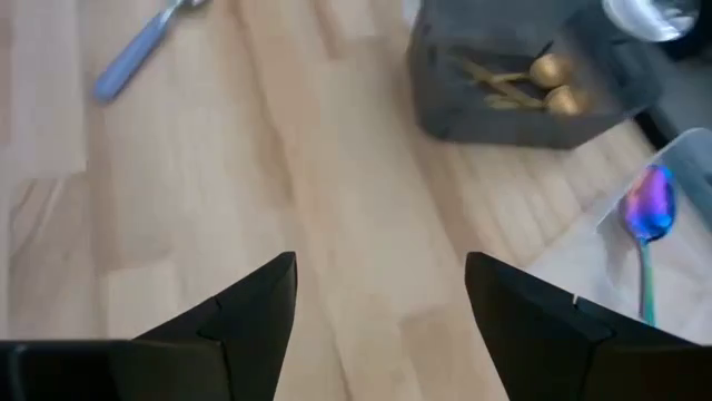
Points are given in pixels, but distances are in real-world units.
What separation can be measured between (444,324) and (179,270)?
191 mm

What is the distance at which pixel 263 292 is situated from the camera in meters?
0.076

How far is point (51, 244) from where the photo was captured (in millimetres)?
234

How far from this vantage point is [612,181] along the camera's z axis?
1.176ft

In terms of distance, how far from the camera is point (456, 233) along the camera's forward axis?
299 mm

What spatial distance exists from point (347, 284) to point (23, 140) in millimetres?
256

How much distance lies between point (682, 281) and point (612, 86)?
0.667 ft

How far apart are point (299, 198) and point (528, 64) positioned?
1.000 ft

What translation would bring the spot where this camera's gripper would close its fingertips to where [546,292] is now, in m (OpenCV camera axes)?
(0.032, 0.001, -0.031)

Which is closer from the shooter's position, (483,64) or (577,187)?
(577,187)

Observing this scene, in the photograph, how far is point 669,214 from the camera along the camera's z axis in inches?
11.96

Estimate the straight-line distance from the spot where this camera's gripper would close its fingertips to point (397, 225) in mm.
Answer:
183

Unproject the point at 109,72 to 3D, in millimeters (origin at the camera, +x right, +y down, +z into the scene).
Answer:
(-197, -104, 290)

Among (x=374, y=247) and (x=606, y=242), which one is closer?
(x=374, y=247)

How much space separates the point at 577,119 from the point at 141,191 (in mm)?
357

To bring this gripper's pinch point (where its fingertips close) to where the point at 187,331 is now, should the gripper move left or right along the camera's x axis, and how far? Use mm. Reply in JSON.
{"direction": "left", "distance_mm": 38}

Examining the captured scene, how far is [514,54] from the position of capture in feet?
1.321

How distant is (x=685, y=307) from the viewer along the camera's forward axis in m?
0.314

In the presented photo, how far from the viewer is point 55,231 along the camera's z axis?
23.8 centimetres

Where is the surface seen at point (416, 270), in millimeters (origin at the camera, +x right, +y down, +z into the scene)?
(49, 53, 279)

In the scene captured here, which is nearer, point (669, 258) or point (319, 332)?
point (319, 332)

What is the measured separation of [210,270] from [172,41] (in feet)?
0.700

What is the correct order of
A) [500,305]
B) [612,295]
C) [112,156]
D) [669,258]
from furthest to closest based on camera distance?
[669,258] → [612,295] → [112,156] → [500,305]

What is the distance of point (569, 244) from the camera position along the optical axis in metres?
0.317

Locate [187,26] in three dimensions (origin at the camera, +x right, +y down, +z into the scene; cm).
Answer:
(-15.3, -16.2, 33.2)

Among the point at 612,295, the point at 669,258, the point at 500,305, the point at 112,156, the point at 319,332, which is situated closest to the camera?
the point at 500,305

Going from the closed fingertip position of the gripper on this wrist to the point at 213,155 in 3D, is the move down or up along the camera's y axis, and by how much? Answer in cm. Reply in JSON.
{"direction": "up", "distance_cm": 5.5}
